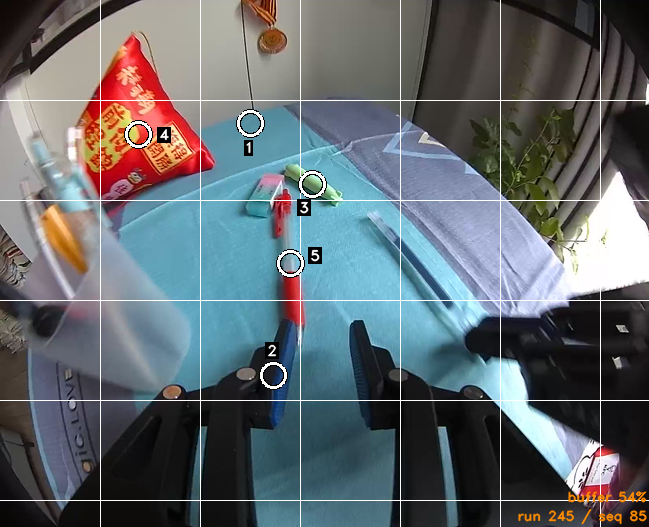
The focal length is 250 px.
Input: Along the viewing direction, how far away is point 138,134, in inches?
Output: It's 6.4 in away.
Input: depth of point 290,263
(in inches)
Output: It's roughly 6.6 in from the lens.
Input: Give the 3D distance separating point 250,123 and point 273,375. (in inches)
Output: Looks like 13.5 in.
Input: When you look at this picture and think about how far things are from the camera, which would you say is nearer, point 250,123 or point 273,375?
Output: Point 273,375 is nearer the lens.
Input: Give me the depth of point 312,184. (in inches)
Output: Its depth is about 8.3 in.
